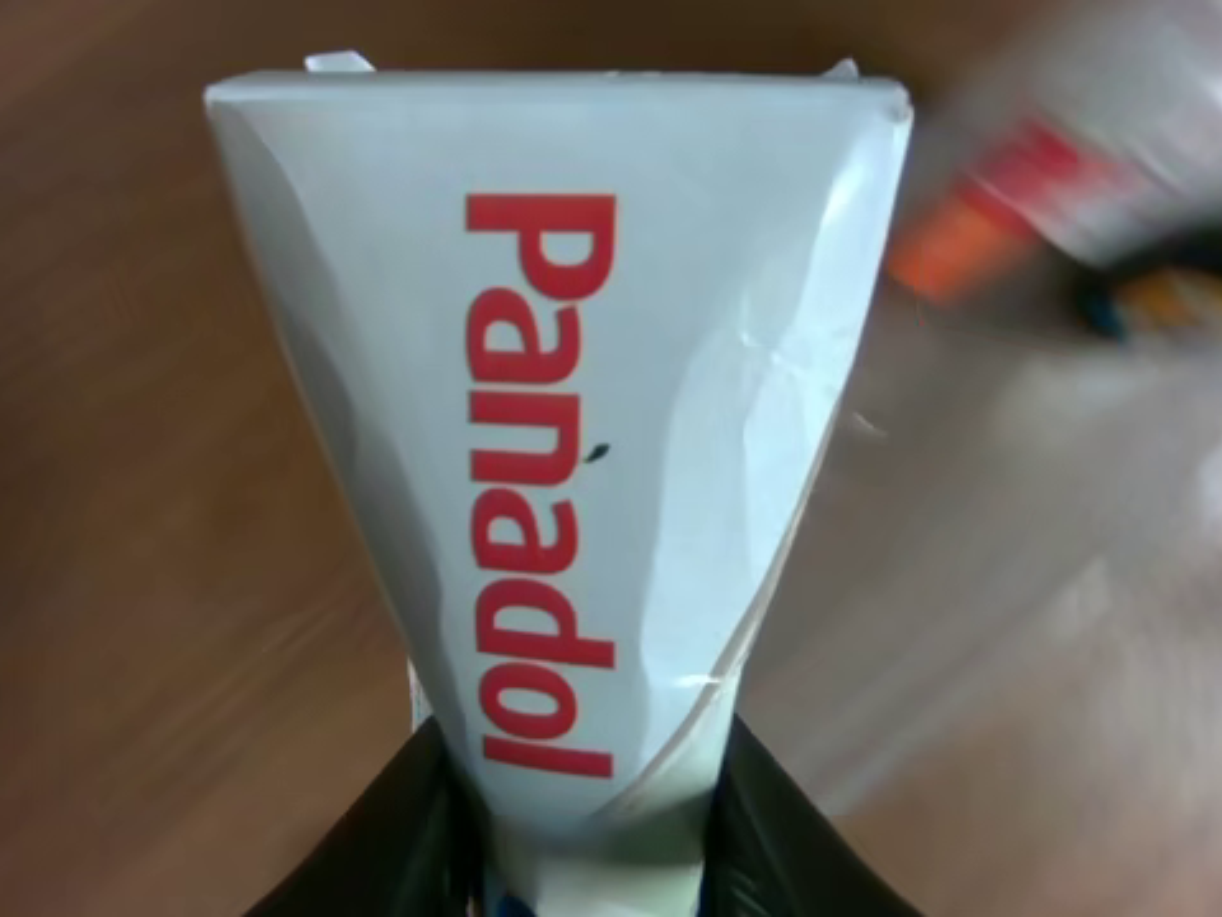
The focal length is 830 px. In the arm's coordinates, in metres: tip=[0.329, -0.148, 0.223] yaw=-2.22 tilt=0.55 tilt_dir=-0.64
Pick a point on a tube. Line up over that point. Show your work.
Tube: pixel (568, 253)
Where the gripper would land: (583, 753)
Gap right in the picture ~ -0.001 m
Gap up in the picture ~ 0.046 m
Picture right, in the arm's axes = (cos(yaw), sin(yaw)) = (cos(-2.22), sin(-2.22)) = (-0.605, -0.797)
Picture up, in the arm's axes = (-sin(yaw), cos(yaw)) = (0.797, -0.605)
Move = gap right * picture right + gap up * picture up = -0.001 * (-0.605, -0.797) + 0.046 * (0.797, -0.605) = (0.037, -0.027) m
New position = tip + move = (0.329, -0.148) + (0.037, -0.027) = (0.366, -0.175) m
Distance to move = sqrt(0.037**2 + (-0.027)**2) = 0.046 m
Lined up before the move (within 0.02 m)? 0.046 >= 0.02, so no
